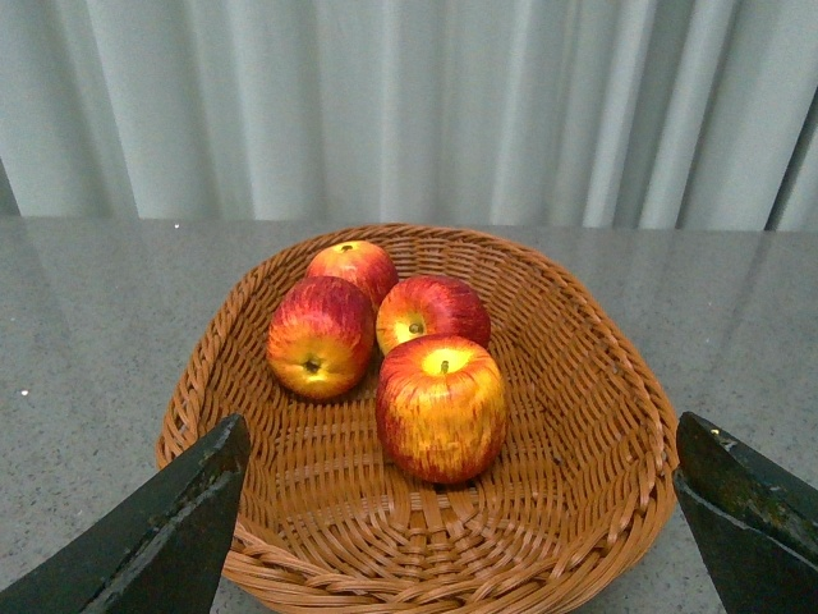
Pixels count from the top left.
Prompt: Along the viewing direction, how far away is the basket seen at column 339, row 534?
A. 6.4 in B. 4.4 in C. 3.0 in D. 9.3 in
Response: D. 9.3 in

Prompt: Say whether the arm needs to shift left or right to align with the basket.
A. right B. left
Response: B. left

Prompt: Figure out the distance from the fingertips to the big yellow-red apple seen at column 441, row 416.
A. 9.5 in B. 5.5 in C. 3.2 in
Response: B. 5.5 in

